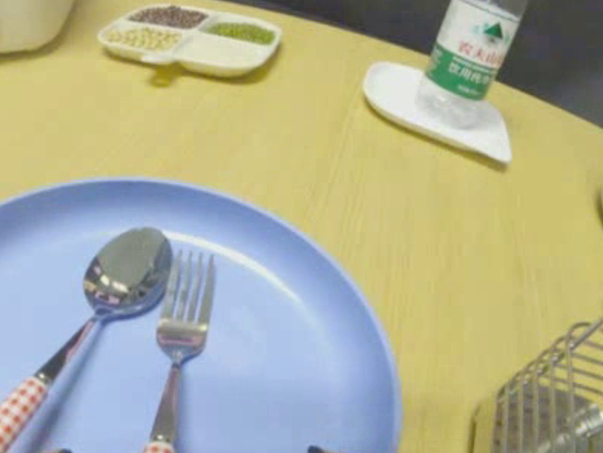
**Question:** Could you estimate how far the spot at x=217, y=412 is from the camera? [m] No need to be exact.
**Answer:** 0.18 m.

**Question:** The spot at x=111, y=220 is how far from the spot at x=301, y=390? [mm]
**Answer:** 126 mm.

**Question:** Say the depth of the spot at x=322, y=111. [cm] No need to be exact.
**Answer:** 39 cm.

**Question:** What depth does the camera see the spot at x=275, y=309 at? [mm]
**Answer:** 220 mm.

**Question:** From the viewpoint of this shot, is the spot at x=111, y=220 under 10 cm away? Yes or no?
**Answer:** No.

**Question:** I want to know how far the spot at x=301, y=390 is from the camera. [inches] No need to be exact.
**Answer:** 8 in.

